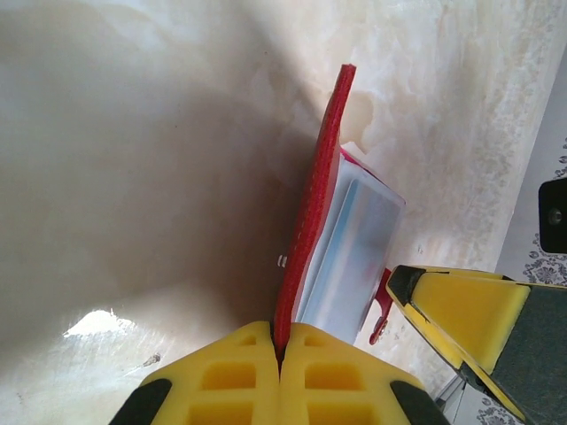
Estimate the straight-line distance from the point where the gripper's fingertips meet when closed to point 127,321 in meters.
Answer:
0.05

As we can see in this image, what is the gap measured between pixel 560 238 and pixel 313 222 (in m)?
0.18

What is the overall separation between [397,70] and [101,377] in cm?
18.8

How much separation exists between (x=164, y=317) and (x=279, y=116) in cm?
8.0

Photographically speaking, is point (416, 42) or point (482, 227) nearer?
point (416, 42)

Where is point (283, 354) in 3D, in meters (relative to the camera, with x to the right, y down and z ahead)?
(0.001, 0.030, 0.074)

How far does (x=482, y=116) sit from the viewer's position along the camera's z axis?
32.2cm

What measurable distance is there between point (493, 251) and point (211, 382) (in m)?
0.61

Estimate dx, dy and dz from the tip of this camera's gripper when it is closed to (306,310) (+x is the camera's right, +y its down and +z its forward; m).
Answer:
(0.012, 0.008, 0.060)

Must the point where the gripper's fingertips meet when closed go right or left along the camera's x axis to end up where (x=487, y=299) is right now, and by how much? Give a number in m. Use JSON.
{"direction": "right", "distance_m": 0.080}

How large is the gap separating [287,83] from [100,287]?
9.1 cm

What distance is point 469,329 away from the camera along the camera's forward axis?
5.25 inches

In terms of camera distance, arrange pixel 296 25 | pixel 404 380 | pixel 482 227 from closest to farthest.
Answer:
pixel 404 380, pixel 296 25, pixel 482 227

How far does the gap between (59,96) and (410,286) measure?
0.17m

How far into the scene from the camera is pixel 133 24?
8.3 cm

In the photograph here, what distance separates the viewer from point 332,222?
5.97 inches

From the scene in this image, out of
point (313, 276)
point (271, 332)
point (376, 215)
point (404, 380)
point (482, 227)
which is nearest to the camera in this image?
point (404, 380)

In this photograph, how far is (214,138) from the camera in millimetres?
109

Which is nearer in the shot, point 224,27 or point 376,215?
point 224,27

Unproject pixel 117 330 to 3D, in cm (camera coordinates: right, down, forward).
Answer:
(-4.6, 3.3, 10.0)

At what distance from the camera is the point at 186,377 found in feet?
0.21

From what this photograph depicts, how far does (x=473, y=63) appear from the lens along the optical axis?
0.877ft

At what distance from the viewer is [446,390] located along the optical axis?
546 mm

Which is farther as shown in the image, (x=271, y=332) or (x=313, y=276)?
(x=313, y=276)

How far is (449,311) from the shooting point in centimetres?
14.0

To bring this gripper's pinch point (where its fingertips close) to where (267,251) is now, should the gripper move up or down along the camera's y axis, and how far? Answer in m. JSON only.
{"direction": "up", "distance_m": 0.020}

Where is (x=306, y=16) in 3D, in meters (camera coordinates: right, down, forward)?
(0.010, -0.072, 0.125)
